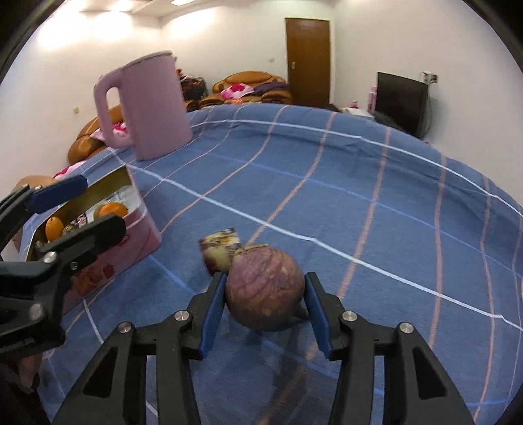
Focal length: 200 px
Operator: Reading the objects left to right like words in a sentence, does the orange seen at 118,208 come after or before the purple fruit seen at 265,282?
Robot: Before.
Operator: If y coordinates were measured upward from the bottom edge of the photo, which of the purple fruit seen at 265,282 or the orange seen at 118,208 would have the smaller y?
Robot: The purple fruit.
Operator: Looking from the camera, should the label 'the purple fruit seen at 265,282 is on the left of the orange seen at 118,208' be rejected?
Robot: Yes.
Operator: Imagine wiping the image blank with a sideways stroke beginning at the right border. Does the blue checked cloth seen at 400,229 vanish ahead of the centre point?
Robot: Yes.
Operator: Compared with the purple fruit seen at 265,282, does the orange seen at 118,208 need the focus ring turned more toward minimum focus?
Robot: No.
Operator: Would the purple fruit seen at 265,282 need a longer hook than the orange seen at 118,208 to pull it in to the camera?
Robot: No.
